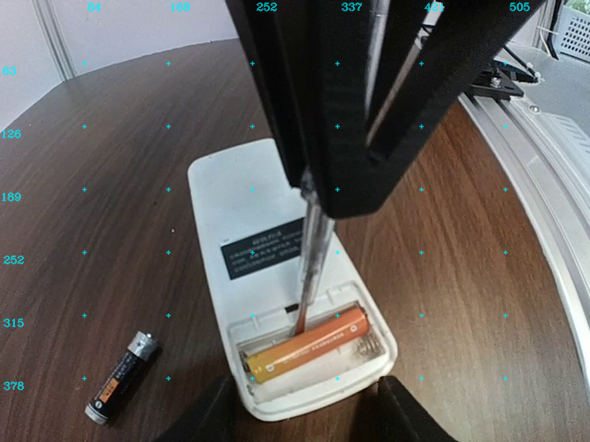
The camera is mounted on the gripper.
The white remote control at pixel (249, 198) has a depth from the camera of 14 centimeters.
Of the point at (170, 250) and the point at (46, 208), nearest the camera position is the point at (170, 250).
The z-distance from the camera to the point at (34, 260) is 15 centimeters.
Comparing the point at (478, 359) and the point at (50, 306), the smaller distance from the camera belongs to the point at (478, 359).
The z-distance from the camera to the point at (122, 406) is 9 centimeters.
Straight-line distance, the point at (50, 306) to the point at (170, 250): 8 centimeters.
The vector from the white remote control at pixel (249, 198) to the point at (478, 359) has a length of 12 centimeters.
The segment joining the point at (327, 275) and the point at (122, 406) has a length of 10 centimeters.
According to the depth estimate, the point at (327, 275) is 11 centimeters from the camera.
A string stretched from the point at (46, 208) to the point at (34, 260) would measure 5 centimeters.
